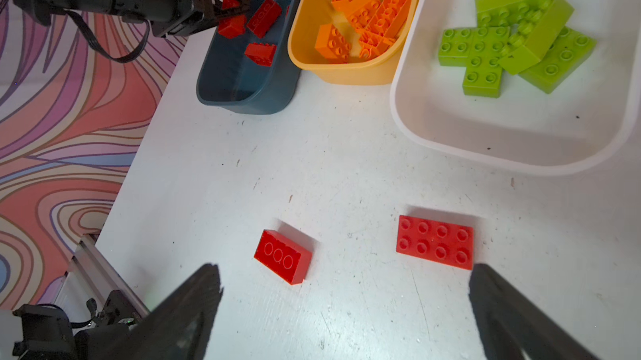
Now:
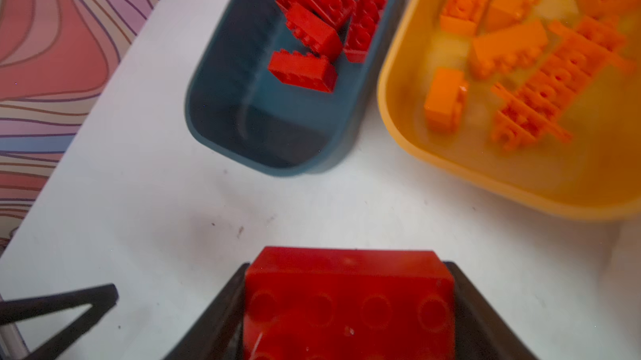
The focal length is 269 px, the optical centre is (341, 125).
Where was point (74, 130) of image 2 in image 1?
[138, 149]
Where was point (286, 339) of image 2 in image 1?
moved
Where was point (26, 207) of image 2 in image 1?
[110, 205]
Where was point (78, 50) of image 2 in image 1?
[137, 94]
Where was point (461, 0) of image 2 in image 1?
out of view
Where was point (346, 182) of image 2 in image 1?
[293, 113]
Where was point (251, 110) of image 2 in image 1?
[239, 93]
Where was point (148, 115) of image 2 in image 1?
[181, 119]
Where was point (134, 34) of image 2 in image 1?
[169, 76]
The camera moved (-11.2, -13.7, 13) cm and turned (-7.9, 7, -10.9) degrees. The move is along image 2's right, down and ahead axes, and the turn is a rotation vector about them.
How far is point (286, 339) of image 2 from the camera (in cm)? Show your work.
Same point in image 1: it moved, so can't triangulate
Depth by eye ≈ 6.4 cm
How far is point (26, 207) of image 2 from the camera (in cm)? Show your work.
Same point in image 1: (110, 205)
Lens distortion: small
Without the rotation = (110, 205) rotated by (7.9, -7, 10.9) degrees = (43, 121)
Shift in y = 121 − 207 = -86 px
Pixels from centre = 121 − 125 = -4 px
Depth = (focal length × move down − pixels from centre × move ahead) / shift = (269 × (-13.7) − (-4) × 13) / (-86) = (-3685.3 − (-52)) / (-86) = -3633.3 / (-86) = 42.2 cm
